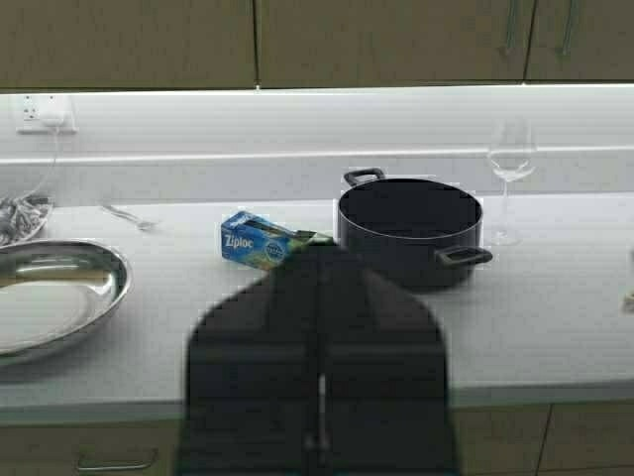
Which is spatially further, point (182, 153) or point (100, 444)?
point (182, 153)

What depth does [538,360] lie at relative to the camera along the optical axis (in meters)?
0.822

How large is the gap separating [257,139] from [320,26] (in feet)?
1.406

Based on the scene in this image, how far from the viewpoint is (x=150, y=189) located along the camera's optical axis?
1.221 m

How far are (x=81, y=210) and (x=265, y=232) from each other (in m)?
0.435

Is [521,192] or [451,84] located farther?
[521,192]

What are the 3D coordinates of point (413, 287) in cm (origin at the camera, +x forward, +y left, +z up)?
(95.3, -10.0, -9.9)

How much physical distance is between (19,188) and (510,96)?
0.952 meters

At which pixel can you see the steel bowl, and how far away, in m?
(50,293), 0.957 m

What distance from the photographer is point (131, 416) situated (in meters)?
0.761

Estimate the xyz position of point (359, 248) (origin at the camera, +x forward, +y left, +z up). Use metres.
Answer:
(0.958, -0.018, -0.041)

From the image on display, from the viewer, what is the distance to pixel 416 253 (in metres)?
0.925

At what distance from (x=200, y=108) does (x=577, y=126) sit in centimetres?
73.1

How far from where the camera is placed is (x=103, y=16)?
2.571ft

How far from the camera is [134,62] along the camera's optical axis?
0.813m

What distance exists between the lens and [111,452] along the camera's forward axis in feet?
2.654

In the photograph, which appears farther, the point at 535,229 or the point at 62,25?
the point at 535,229

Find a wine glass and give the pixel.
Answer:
[510,174]

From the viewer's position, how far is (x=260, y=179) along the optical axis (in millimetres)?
1231
